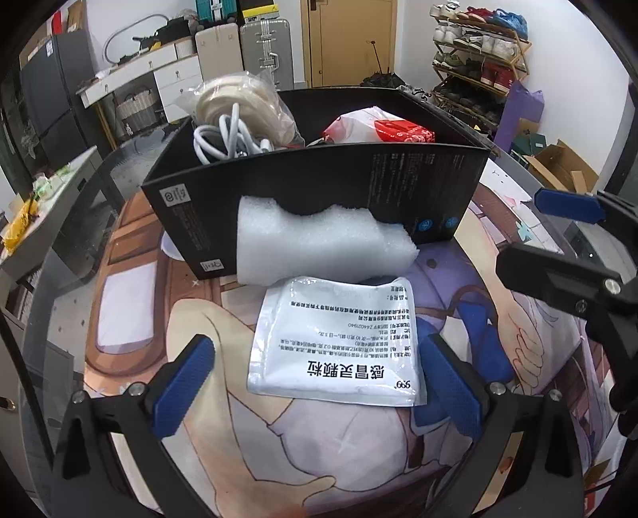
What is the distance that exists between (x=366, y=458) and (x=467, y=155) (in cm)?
15.5

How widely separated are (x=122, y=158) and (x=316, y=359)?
0.54m

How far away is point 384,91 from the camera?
165 millimetres

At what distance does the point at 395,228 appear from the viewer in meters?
0.13

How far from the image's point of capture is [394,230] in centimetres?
12.7

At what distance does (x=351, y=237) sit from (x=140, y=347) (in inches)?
5.39

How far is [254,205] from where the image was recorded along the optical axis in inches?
3.89

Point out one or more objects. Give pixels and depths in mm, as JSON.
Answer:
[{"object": "white medicine sachet", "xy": [339, 343], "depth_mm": 108}, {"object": "foam roll", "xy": [319, 243], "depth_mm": 106}]

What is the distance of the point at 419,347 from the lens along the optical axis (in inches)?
4.30

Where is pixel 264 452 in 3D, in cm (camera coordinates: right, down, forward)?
(-2.4, 8.5, 8.5)

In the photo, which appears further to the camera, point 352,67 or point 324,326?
point 352,67

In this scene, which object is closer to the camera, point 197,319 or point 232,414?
point 232,414

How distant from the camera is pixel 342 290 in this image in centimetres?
11.1

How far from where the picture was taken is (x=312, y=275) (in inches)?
4.53

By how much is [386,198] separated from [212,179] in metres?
0.08

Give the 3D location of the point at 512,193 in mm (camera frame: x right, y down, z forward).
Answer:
(216, -79, 199)

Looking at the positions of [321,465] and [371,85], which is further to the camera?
[371,85]

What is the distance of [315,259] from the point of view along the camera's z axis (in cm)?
10.8
